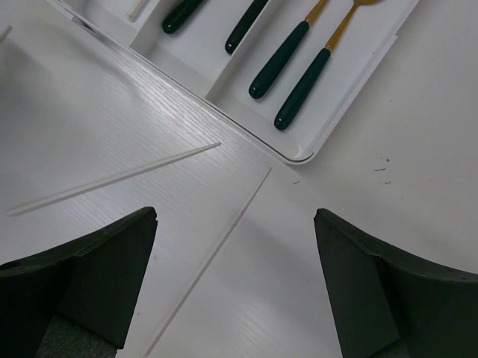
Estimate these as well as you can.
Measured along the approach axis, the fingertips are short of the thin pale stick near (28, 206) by 8.6 cm.
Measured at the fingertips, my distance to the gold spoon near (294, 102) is 15.3 cm.
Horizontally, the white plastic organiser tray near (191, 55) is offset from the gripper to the left.
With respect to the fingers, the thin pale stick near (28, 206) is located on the left.
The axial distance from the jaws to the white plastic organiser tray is 18.6 cm.
